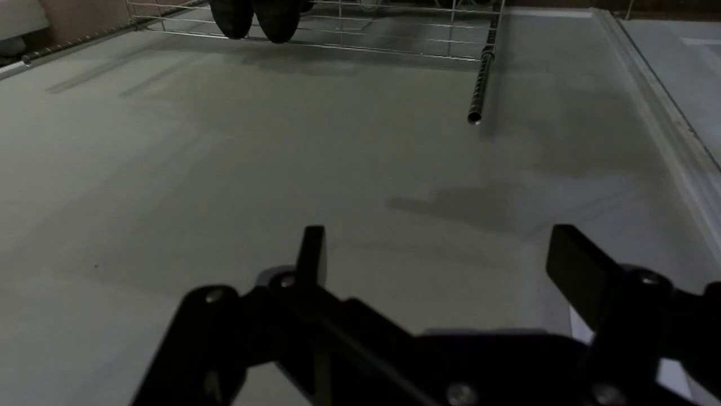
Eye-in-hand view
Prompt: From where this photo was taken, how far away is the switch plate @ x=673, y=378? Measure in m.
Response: 0.33 m

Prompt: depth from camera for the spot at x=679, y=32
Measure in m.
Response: 1.09 m

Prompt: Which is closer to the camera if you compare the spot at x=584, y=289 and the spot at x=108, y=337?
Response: The spot at x=584, y=289

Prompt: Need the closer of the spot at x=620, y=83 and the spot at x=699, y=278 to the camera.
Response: The spot at x=699, y=278

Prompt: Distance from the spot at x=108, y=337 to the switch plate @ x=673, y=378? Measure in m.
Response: 0.48 m

